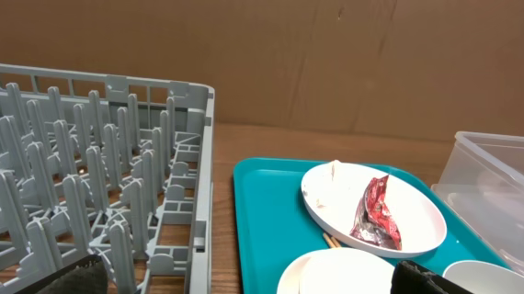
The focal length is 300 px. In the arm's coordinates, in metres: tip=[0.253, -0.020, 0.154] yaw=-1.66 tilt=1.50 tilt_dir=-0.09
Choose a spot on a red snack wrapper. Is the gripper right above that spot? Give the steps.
Red snack wrapper: at (375, 230)
Where the gripper would land: below the picture
Offset right in the picture ~ 0.169 m
Offset up in the picture ~ 0.201 m
Picture right, in the arm's axes = (cos(yaw), sin(yaw)) = (cos(-1.66), sin(-1.66)) = (-0.089, -0.996)
Picture up, in the arm's axes = (-sin(yaw), cos(yaw)) = (0.996, -0.089)
Move = offset right * picture right + offset up * picture up = 0.169 * (-0.089, -0.996) + 0.201 * (0.996, -0.089) = (0.185, -0.186) m
New position = tip + move = (0.253, -0.020) + (0.185, -0.186) = (0.438, -0.206) m
Distance to move = sqrt(0.185**2 + (-0.186)**2) = 0.262 m
Lined up (within 0.02 m)? 0.262 >= 0.02, so no
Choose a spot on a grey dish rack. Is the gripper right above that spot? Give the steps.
Grey dish rack: at (39, 179)
Where the gripper would land: below the picture
Offset right in the picture ~ -0.198 m
Offset up in the picture ~ 0.184 m
Picture right, in the arm's axes = (cos(yaw), sin(yaw)) = (cos(-1.66), sin(-1.66)) = (-0.089, -0.996)
Picture up, in the arm's axes = (-sin(yaw), cos(yaw)) = (0.996, -0.089)
Move = offset right * picture right + offset up * picture up = -0.198 * (-0.089, -0.996) + 0.184 * (0.996, -0.089) = (0.201, 0.181) m
New position = tip + move = (0.253, -0.020) + (0.201, 0.181) = (0.454, 0.161) m
Distance to move = sqrt(0.201**2 + 0.181**2) = 0.270 m
Lined up (within 0.02 m)? 0.270 >= 0.02, so no
